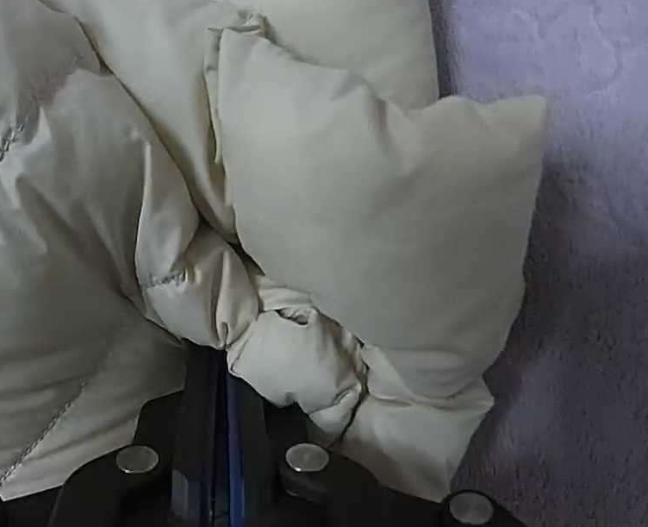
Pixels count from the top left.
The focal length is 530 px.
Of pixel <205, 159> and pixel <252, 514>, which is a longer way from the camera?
pixel <205, 159>
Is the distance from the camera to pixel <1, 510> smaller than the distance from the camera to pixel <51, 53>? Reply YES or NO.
YES
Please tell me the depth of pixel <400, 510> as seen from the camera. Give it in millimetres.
75
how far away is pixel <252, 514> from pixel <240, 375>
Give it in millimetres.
33
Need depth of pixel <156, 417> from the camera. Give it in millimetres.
91
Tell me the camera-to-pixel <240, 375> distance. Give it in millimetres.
101
